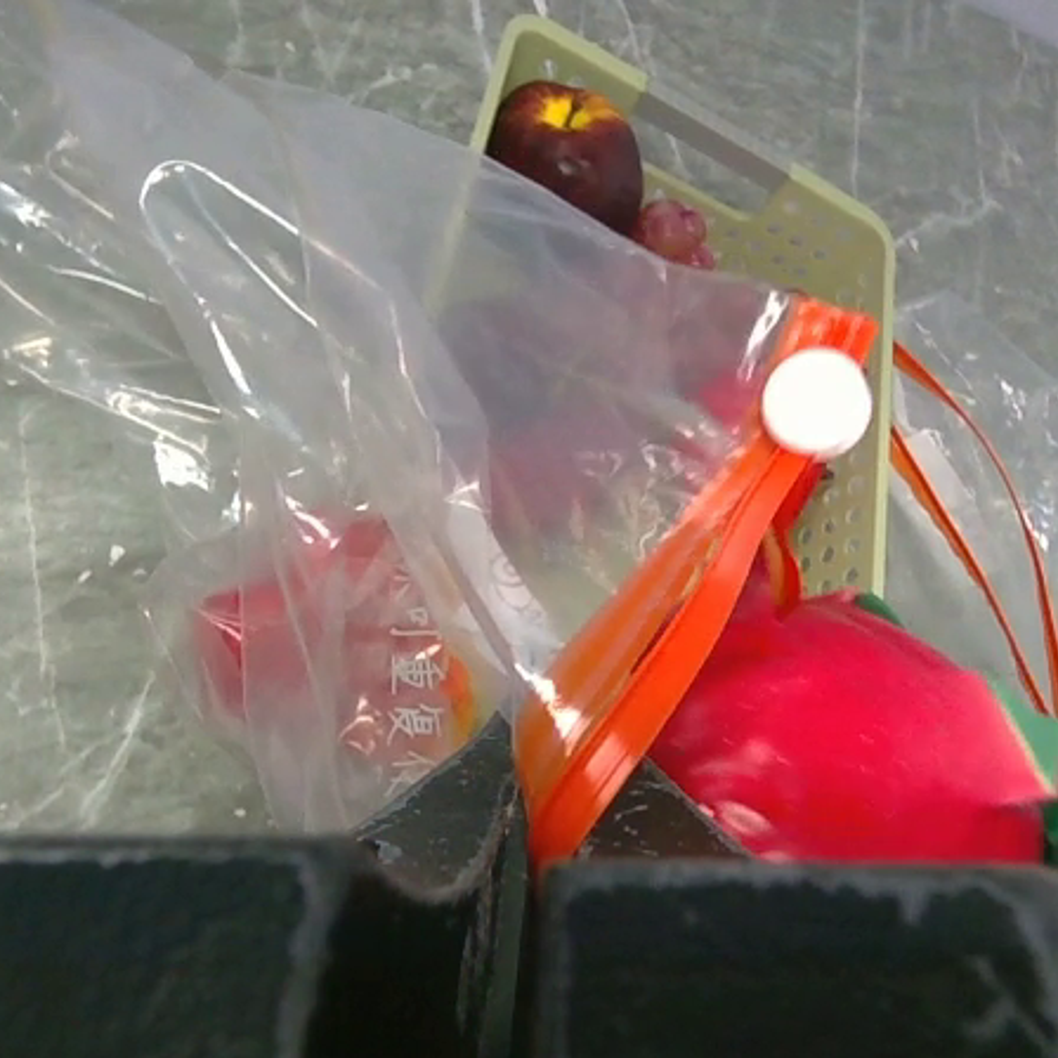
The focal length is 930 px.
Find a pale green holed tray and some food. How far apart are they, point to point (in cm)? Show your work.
Pale green holed tray: pixel (815, 242), depth ≈ 46.2 cm
Food: pixel (558, 135), depth ≈ 37.3 cm
Offset across the image ≈ 12.5 cm
Depth offset = 46.2 − 37.3 = 8.9 cm
Distance = √(offset across the image² + depth offset²) = √(12.5² + 8.9²) = 15.3 cm
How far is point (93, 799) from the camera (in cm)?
30.4
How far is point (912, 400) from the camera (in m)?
0.458
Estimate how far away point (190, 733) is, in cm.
32.3
